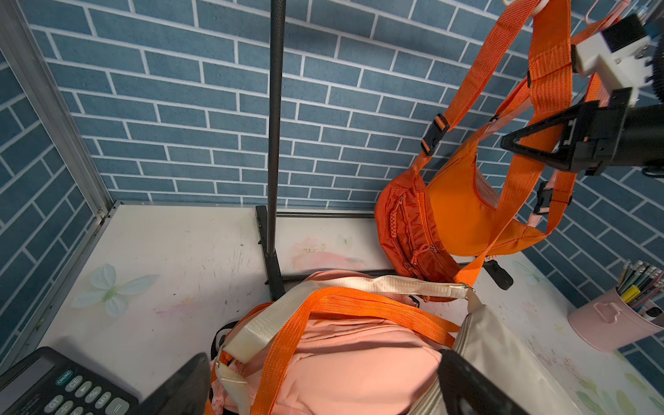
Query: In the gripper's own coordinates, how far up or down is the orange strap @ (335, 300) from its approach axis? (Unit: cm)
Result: down: 13.7 centimeters
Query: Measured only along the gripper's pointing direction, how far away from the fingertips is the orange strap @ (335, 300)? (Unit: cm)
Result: 16.8 centimeters
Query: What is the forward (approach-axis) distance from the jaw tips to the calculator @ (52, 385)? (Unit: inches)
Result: 4.1 inches
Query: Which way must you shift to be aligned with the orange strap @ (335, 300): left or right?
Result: right
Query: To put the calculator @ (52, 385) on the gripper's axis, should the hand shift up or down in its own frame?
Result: down
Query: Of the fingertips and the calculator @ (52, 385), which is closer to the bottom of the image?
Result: the calculator @ (52, 385)
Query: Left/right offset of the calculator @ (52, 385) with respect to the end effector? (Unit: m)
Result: left: 0.332 meters
